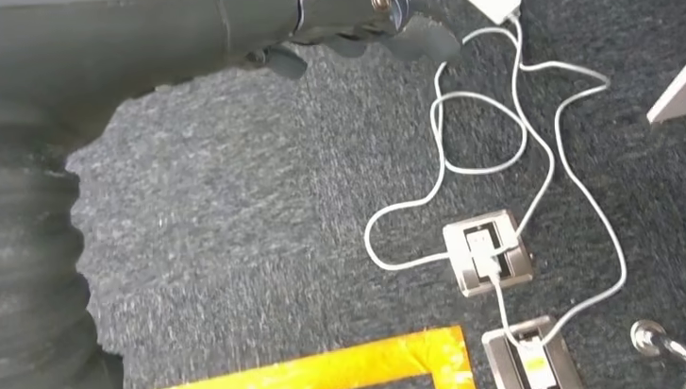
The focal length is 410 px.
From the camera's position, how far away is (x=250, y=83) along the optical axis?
0.863 m

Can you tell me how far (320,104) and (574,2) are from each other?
584 millimetres

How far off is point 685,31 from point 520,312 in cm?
66.5

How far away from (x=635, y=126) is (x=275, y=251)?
720mm

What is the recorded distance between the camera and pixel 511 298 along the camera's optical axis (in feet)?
2.250

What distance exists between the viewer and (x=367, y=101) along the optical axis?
2.645 ft

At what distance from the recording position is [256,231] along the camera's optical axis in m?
0.781

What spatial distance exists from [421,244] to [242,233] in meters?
0.335

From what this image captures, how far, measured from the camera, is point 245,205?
798mm

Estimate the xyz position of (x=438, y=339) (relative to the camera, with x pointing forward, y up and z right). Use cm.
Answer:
(68.1, -24.1, 15.9)

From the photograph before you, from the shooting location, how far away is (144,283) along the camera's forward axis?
31.36 inches

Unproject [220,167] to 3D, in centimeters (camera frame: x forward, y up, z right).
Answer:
(82.7, 5.5, -24.6)

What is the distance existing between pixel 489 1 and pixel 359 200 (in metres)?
0.509

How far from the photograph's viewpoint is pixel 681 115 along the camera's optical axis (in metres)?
0.733

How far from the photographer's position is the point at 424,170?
0.755m

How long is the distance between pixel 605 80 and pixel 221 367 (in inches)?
35.48

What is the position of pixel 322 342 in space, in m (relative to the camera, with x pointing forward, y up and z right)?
(0.711, -0.254, -0.035)

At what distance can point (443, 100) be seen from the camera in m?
0.786
